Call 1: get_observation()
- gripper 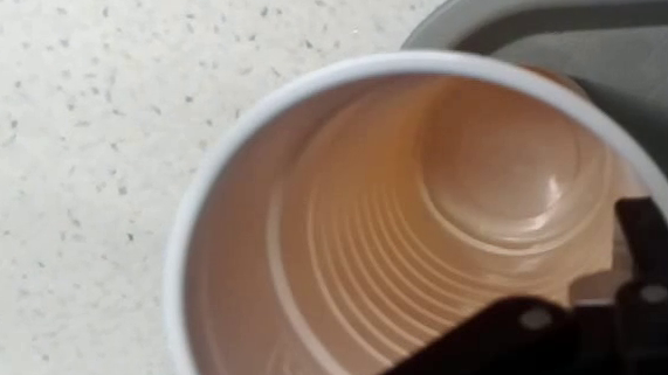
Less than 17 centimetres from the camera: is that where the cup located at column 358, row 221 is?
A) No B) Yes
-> A)
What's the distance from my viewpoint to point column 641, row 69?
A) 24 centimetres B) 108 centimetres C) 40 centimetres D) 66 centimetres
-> A)
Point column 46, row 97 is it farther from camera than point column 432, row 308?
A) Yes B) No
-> A)
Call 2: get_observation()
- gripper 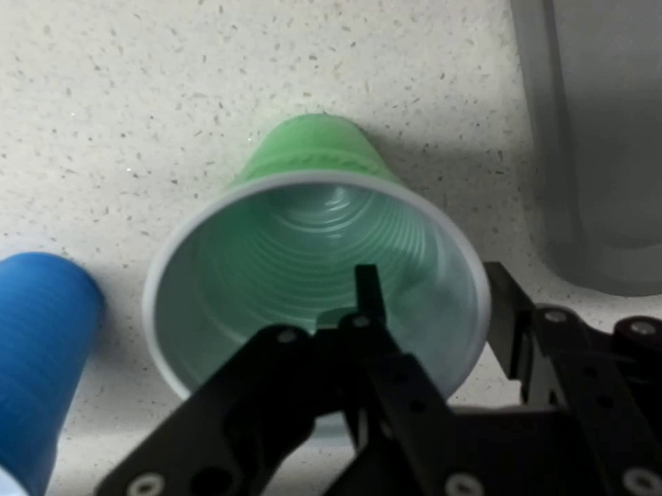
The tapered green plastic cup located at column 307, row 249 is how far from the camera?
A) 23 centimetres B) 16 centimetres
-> A)
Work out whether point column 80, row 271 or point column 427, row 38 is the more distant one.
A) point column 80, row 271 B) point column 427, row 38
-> A)
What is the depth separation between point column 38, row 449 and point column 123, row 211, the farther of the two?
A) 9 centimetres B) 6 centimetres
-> B)
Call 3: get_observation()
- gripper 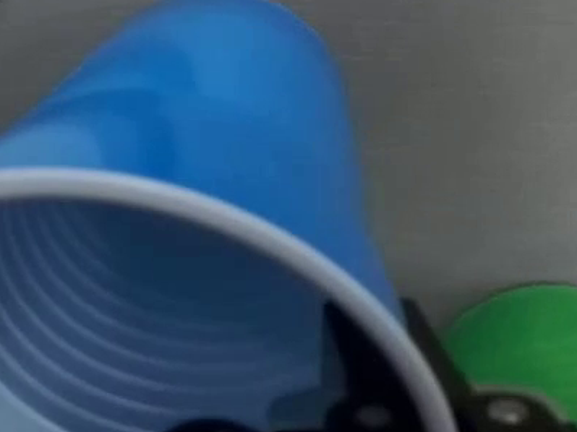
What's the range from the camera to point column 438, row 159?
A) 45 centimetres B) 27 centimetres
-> B)
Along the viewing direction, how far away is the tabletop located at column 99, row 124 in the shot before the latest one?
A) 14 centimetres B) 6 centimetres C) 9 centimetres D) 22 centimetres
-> D)
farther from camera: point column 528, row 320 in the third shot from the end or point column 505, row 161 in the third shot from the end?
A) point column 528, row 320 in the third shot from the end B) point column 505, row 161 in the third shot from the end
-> B)
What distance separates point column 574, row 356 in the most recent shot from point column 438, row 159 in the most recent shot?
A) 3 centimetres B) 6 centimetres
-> B)
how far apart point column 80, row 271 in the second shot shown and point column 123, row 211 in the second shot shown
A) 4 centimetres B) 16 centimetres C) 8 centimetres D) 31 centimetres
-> A)
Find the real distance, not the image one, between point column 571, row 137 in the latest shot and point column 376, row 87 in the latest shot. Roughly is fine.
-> 5 centimetres.
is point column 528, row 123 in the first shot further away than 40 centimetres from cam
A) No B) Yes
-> A)
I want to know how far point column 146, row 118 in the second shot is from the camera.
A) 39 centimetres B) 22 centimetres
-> B)
